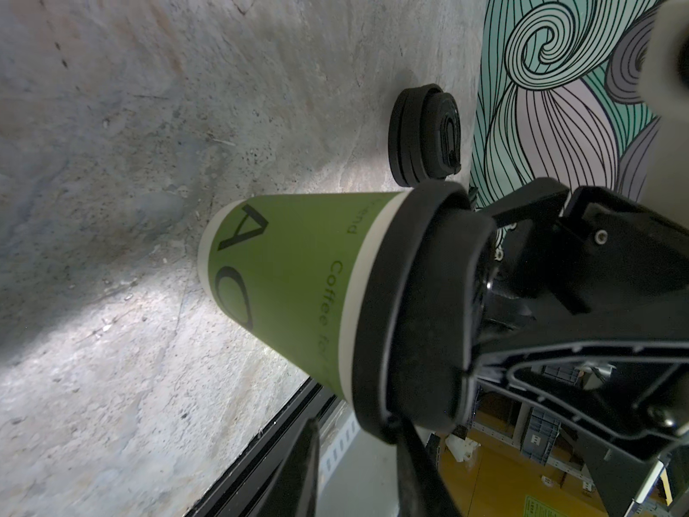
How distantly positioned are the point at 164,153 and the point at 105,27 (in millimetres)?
40

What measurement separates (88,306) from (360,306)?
0.350 feet

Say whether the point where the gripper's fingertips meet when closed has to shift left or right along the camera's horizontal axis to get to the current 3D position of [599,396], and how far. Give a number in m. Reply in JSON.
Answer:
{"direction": "right", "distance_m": 0.098}

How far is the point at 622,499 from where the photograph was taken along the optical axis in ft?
1.77

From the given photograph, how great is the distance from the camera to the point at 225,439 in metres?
0.18

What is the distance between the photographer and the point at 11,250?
9.4cm

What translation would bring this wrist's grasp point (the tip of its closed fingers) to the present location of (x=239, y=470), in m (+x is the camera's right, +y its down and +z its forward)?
(-0.070, 0.076, 0.095)

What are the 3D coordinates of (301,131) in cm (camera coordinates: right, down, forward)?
(-2.7, -7.4, 18.4)

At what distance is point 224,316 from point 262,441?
0.10m

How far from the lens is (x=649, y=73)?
103 mm

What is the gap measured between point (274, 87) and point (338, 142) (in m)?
0.06

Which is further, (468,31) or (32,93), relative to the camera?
(468,31)

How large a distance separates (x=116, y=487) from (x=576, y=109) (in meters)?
0.71

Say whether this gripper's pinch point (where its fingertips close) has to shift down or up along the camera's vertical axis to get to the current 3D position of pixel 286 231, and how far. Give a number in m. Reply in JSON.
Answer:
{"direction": "up", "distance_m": 0.062}

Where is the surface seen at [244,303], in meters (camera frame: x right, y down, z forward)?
(-0.039, 0.017, 0.116)

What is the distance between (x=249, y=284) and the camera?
111 mm

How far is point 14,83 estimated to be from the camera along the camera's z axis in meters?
0.09

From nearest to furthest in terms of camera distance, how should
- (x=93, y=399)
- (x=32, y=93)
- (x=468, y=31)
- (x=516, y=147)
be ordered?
(x=32, y=93)
(x=93, y=399)
(x=468, y=31)
(x=516, y=147)

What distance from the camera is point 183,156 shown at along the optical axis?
0.428 feet

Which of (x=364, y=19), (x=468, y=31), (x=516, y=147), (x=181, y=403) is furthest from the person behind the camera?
(x=516, y=147)

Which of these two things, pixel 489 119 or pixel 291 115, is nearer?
pixel 291 115

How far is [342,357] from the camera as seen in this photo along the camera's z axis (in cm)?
8.3

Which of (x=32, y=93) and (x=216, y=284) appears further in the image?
(x=216, y=284)

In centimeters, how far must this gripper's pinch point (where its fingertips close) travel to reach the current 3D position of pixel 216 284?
8.1

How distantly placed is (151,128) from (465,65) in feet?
1.46

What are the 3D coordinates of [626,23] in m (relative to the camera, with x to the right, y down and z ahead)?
(0.419, -0.326, 0.426)

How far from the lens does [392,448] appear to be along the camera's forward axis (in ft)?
1.46
